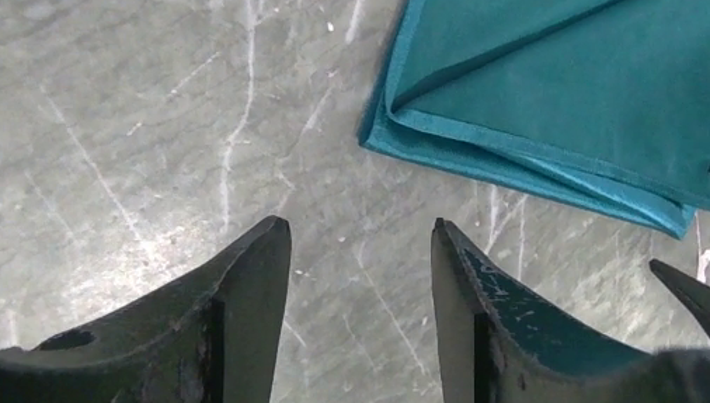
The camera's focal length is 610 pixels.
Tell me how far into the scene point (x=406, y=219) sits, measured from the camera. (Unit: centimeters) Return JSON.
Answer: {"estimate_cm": 31.8}
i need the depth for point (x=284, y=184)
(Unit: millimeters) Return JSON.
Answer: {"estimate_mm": 288}
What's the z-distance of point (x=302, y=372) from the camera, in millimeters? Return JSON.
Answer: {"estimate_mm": 330}
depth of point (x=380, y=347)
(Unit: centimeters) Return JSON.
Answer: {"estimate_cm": 34.2}
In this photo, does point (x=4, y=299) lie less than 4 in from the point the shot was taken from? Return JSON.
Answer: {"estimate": false}
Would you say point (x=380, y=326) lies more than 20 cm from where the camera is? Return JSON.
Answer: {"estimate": true}
